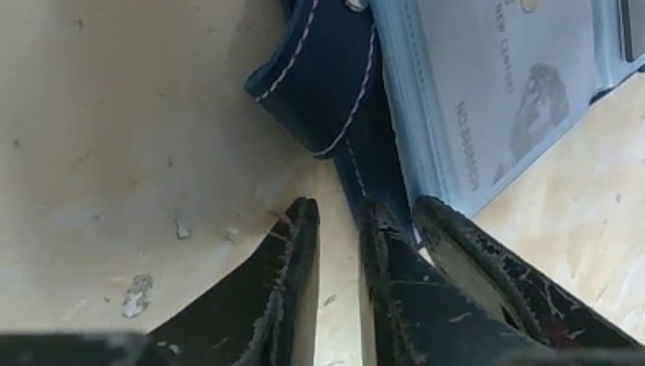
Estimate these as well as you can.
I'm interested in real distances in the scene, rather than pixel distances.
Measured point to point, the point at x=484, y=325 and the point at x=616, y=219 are 17 centimeters apart.
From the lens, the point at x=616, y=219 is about 24 centimeters away.
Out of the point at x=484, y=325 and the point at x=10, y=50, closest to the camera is the point at x=484, y=325.
